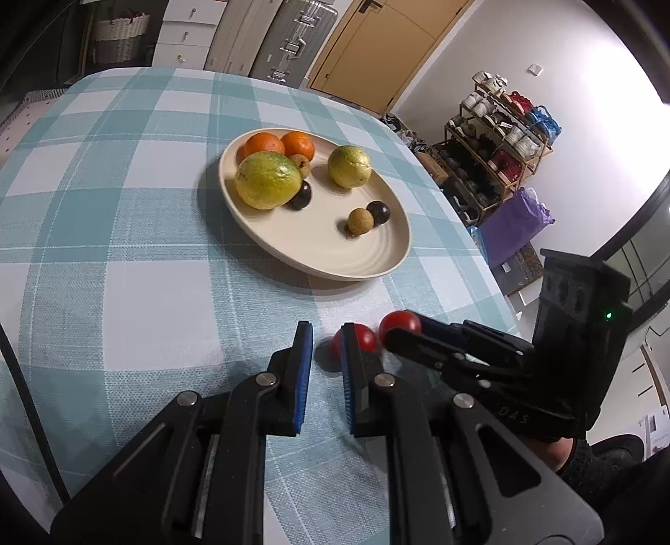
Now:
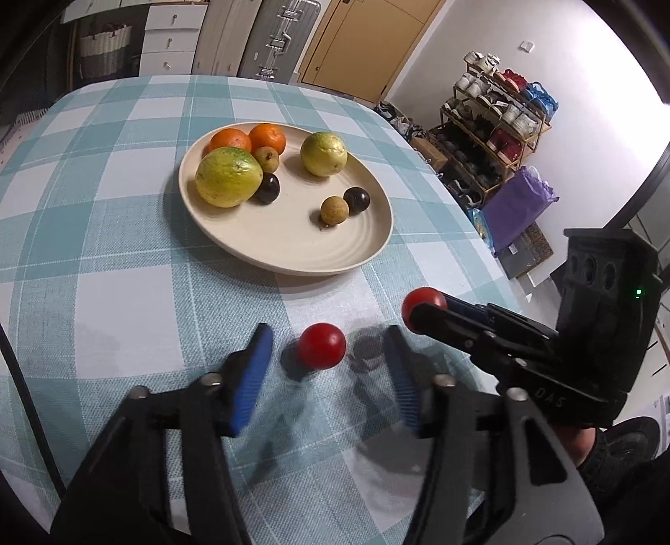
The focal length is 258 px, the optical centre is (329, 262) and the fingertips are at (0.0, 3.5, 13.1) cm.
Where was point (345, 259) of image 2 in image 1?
[369, 268]
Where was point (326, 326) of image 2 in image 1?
[359, 326]
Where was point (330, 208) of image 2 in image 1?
[358, 219]
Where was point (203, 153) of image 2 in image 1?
[239, 153]
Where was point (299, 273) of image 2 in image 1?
[331, 277]
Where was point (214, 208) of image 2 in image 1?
[251, 209]
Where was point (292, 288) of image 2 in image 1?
[323, 291]
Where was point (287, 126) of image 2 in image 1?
[312, 135]
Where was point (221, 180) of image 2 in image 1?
[265, 183]
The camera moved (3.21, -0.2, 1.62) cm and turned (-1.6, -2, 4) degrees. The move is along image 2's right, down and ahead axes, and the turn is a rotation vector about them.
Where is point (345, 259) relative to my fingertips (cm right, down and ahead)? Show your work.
In image 1: (369, 268)
Lens distortion: small
Without the rotation = (369, 268) rotated by (1.6, 2, -4) degrees = (378, 258)
Parallax in x = 378 - 345 = 33 px
Pixels from centre = 378 - 329 = 49 px
Depth = (focal length * move right - pixels from centre * move ahead) / parallax = (258 * 3.21 - 49 * 1.62) / 33 = (828.18 - 79.38) / 33 = 748.8 / 33 = 22.7 cm
Right of the camera = (x - centre x) * depth / focal length = (345 - 329) * 22.7 / 258 = 1.4 cm
Down from the camera = (y - centre y) * depth / focal length = (259 - 262) * 22.7 / 258 = -0.3 cm
Offset = (right, down, depth) - fingertips = (1.4, -0.3, 22.7) - (0.0, 3.5, 13.1) = (1.4, -3.8, 9.6) cm
Would the fingertips close on that exact spot? no
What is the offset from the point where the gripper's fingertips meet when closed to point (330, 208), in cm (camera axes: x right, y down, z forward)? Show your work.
In image 1: (358, 219)
Lens distortion: small
Without the rotation = (358, 219) rotated by (1.6, 2, -4) degrees = (364, 209)
Parallax in x = 364 - 330 = 34 px
Pixels from centre = 364 - 329 = 35 px
Depth = (focal length * move right - pixels from centre * move ahead) / parallax = (258 * 3.21 - 35 * 1.62) / 34 = (828.18 - 56.7) / 34 = 771.48 / 34 = 22.7 cm
Right of the camera = (x - centre x) * depth / focal length = (330 - 329) * 22.7 / 258 = 0.1 cm
Down from the camera = (y - centre y) * depth / focal length = (208 - 262) * 22.7 / 258 = -4.8 cm
Offset = (right, down, depth) - fingertips = (0.1, -4.8, 22.7) - (0.0, 3.5, 13.1) = (0.1, -8.3, 9.6) cm
Would the fingertips close on that exact spot? no
